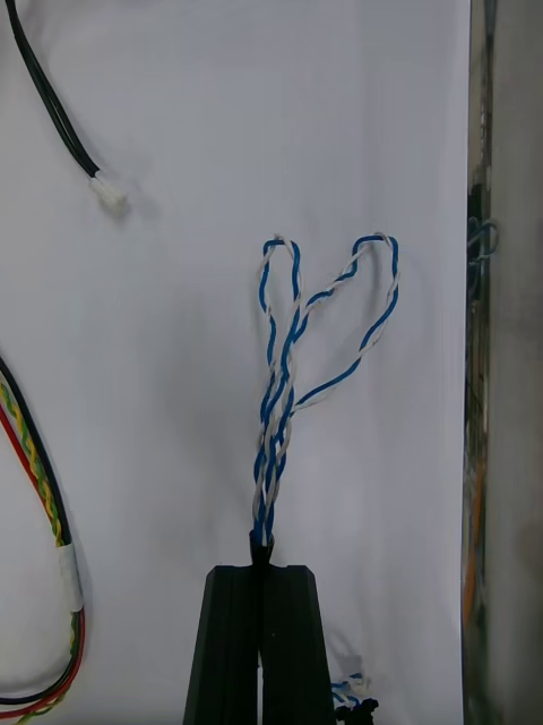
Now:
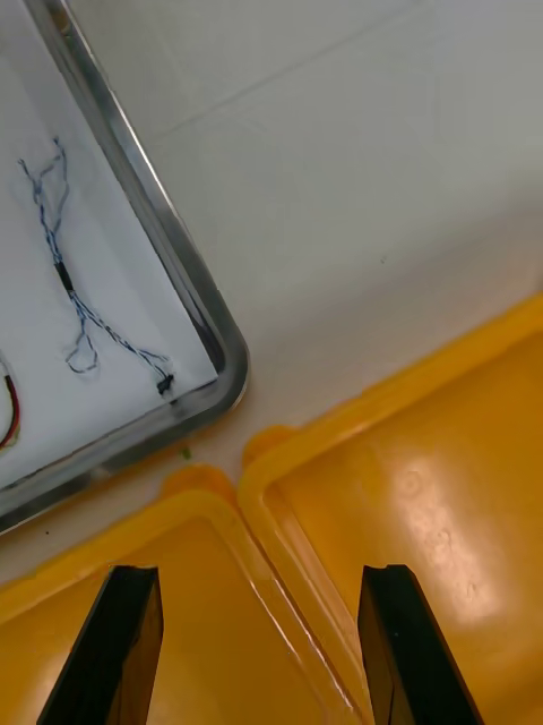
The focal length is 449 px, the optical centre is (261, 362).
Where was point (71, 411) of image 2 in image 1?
[170, 690]
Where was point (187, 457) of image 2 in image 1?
out of view
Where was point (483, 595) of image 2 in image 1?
out of view
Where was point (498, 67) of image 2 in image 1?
out of view
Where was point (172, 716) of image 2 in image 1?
out of view
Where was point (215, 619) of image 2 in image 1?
out of view
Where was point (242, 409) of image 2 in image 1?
out of view
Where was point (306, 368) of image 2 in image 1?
out of view
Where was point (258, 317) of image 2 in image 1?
out of view
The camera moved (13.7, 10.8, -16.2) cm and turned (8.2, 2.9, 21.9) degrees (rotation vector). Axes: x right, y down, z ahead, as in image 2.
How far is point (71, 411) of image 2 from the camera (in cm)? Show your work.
Same point in image 1: (170, 690)
Lens distortion: too large to triangulate
Depth by eye ≈ 29.8 cm
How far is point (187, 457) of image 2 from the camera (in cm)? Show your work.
Same point in image 1: out of view, so can't triangulate
Depth by eye ≈ 31.1 cm
